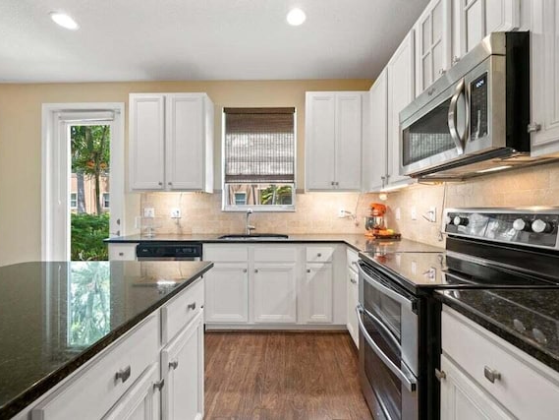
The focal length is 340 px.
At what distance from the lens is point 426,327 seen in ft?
3.94

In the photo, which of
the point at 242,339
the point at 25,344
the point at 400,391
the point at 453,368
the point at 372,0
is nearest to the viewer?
the point at 25,344

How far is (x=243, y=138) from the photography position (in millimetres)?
3727

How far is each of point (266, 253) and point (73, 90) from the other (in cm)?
289

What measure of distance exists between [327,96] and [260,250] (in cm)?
165

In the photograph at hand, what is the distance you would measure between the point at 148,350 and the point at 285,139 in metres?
2.94

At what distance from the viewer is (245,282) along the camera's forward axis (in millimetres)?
3120

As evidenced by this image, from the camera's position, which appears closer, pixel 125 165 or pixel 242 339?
pixel 242 339

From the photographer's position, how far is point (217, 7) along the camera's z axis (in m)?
2.41

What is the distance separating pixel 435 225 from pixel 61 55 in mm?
3642

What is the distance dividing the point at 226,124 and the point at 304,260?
1.75m

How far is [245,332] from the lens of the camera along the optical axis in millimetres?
3161

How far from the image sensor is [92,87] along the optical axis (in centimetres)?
381

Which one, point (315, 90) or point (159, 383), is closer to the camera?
point (159, 383)

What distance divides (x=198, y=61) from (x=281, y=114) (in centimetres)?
99

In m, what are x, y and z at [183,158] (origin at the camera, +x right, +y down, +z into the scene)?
(-0.96, -0.51, 3.38)

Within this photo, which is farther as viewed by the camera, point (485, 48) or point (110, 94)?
point (110, 94)

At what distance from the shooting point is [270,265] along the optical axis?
10.2 feet

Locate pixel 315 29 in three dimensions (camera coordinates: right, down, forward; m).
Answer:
(0.29, -1.45, 2.68)

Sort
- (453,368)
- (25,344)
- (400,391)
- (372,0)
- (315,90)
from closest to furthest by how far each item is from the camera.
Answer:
(25,344)
(453,368)
(400,391)
(372,0)
(315,90)

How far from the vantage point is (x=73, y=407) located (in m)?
0.69

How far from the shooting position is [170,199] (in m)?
3.74

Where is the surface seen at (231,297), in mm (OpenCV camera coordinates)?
(-446, 813, 3128)
